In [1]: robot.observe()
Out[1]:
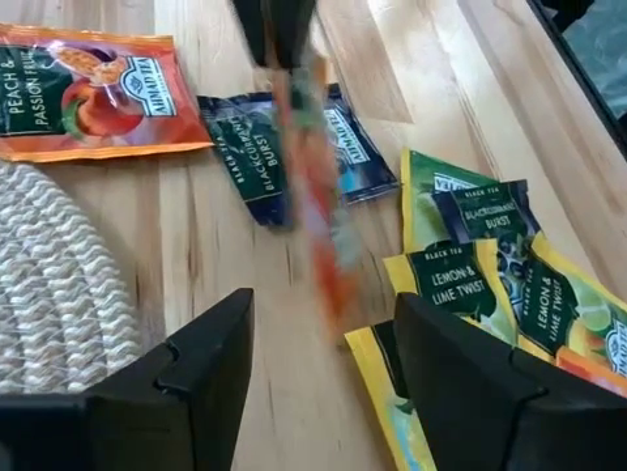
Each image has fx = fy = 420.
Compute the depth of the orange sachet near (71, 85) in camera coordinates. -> It's about 15.3 centimeters away.
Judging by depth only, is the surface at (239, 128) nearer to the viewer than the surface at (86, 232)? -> No
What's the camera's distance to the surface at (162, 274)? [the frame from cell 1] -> Maybe 13.5 centimeters.
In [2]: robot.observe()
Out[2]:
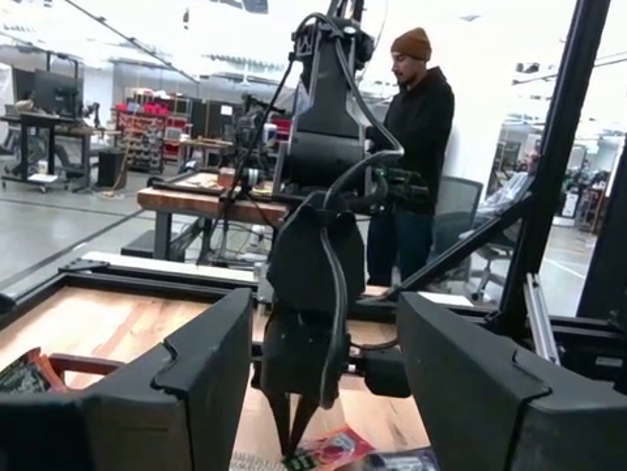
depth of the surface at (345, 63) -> Roughly 41.4 centimeters from the viewpoint.
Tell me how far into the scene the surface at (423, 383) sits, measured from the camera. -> About 9.1 centimeters from the camera.
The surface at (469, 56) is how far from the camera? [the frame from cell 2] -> Estimated at 436.2 centimeters.
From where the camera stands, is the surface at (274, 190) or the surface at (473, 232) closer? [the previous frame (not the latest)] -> The surface at (274, 190) is nearer the lens.
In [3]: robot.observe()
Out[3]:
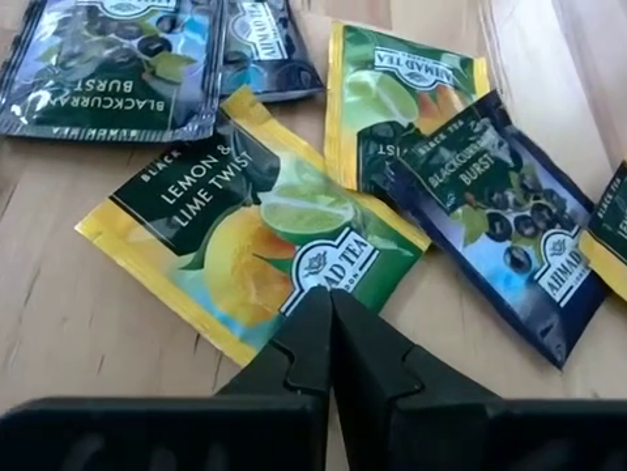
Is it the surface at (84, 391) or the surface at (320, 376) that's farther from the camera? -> That's the surface at (84, 391).
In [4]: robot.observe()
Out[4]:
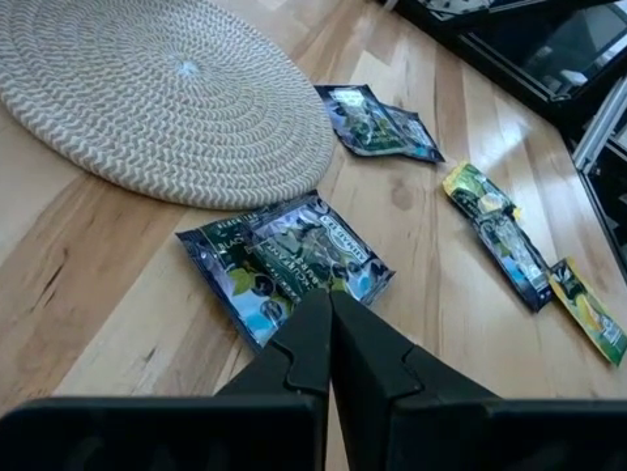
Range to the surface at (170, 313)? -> It's 15.3 centimeters away.
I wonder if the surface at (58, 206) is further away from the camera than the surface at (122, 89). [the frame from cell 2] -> No
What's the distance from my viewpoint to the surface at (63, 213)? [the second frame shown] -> Close to 403.4 centimeters.
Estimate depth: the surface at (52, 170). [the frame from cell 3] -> 16.4 centimeters.
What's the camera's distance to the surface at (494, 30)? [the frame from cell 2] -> 429.0 centimeters, roughly.
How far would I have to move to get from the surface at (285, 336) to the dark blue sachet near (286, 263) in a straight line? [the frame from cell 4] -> Just about 11.2 centimeters.
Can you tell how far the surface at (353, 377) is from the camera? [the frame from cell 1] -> Somewhere near 14.3 centimeters.
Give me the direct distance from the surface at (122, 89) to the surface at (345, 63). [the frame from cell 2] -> Roughly 543.4 centimeters.
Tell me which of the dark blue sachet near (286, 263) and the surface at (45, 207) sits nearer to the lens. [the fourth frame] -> The surface at (45, 207) is closer.
